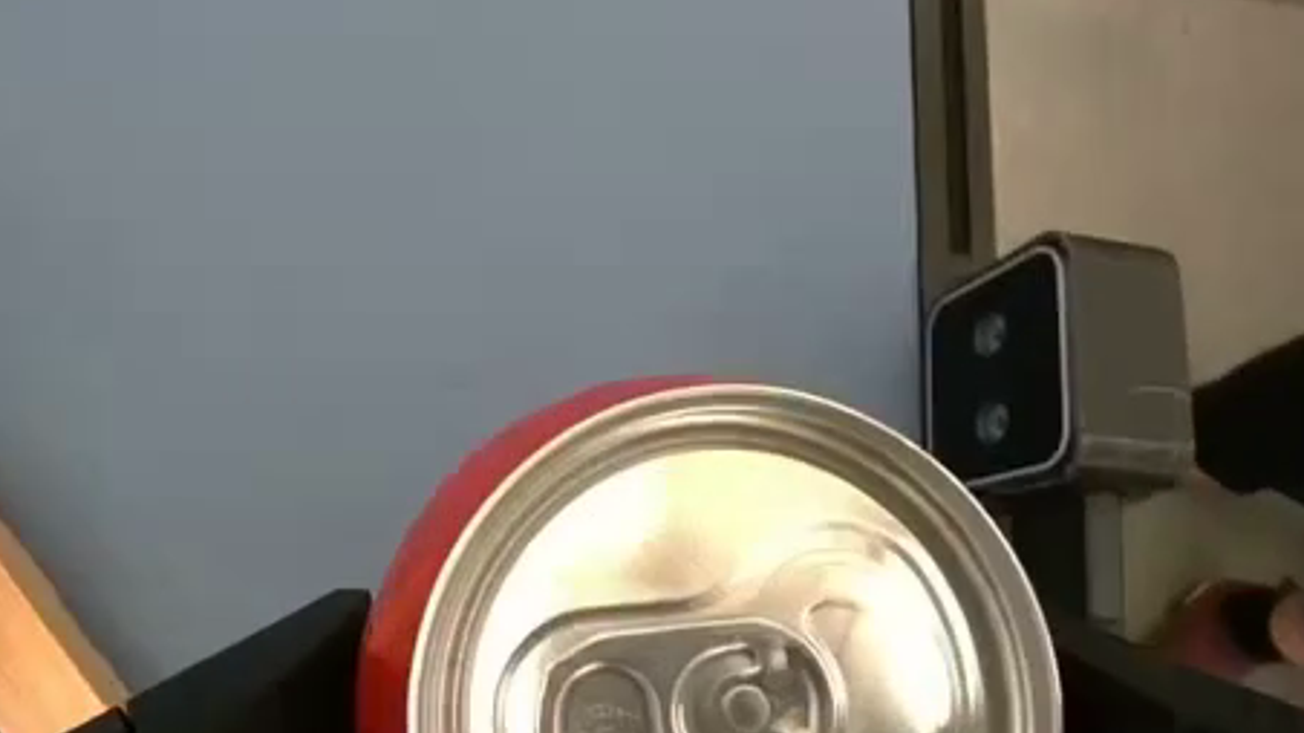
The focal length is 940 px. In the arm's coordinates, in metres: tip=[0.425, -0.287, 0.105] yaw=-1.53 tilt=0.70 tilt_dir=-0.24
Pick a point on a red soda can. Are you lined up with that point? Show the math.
Red soda can: at (719, 708)
Where the gripper would land if lowered vertically: (668, 634)
Error right in the image ≈ -0.003 m
Error up in the image ≈ -0.011 m
Image right, in the arm's axes = (cos(yaw), sin(yaw)) = (cos(-1.53), sin(-1.53)) = (0.041, -0.999)
Image up, in the arm's axes = (-sin(yaw), cos(yaw)) = (0.999, 0.041)
Move = error right × image right + error up × image up = -0.003 × (0.041, -0.999) + (-0.011) × (0.999, 0.041) = (-0.011, 0.003) m
Goal = tip + move = (0.425, -0.287) + (-0.011, 0.003) = (0.414, -0.284) m
Distance to move = √((-0.011)² + 0.003²) = 0.011 m
Lined up (within 0.02 m)? 0.011 < 0.02, so yes
